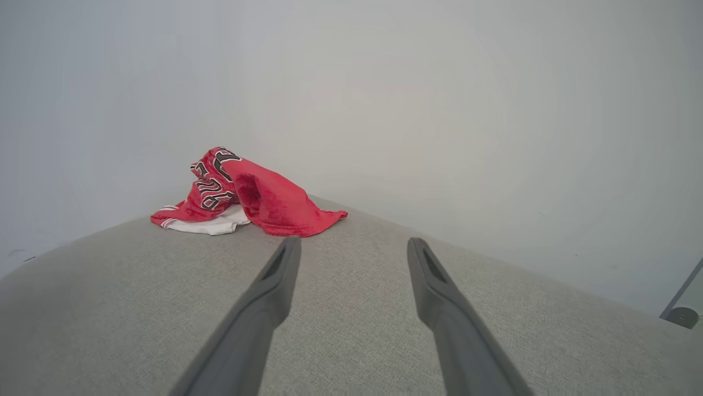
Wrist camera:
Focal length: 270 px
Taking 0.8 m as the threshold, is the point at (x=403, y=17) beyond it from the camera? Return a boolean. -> False
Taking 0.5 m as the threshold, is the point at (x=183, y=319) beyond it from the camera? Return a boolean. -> False
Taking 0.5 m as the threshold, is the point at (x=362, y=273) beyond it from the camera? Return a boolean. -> False
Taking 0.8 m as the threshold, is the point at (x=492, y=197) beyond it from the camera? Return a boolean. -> False
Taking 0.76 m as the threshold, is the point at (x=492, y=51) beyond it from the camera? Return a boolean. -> False
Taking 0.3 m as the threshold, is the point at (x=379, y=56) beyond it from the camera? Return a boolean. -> True
